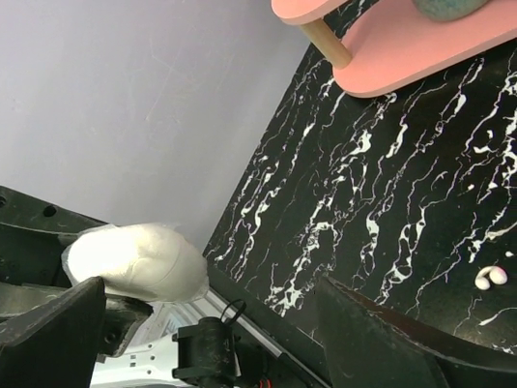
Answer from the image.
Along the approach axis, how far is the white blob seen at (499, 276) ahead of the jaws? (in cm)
13.3 cm in the pointing direction.
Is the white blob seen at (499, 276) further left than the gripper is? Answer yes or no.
no
